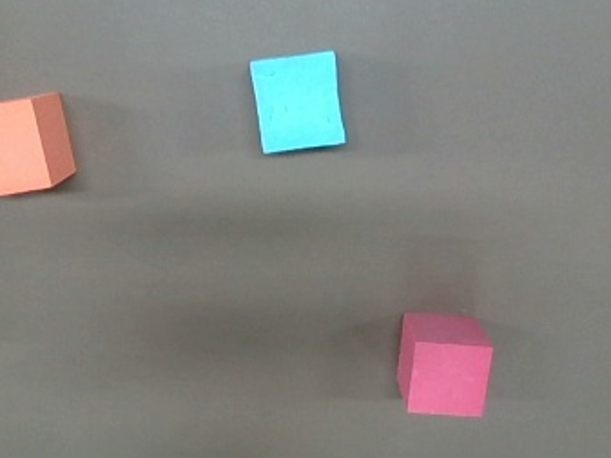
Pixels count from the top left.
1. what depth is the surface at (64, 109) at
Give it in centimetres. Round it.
52cm
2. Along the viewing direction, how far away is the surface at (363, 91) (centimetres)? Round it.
53cm
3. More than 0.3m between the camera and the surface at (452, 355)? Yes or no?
yes
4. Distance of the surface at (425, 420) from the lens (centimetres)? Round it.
60cm
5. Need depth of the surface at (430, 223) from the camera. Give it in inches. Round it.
22in
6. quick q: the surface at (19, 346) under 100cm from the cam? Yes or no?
yes
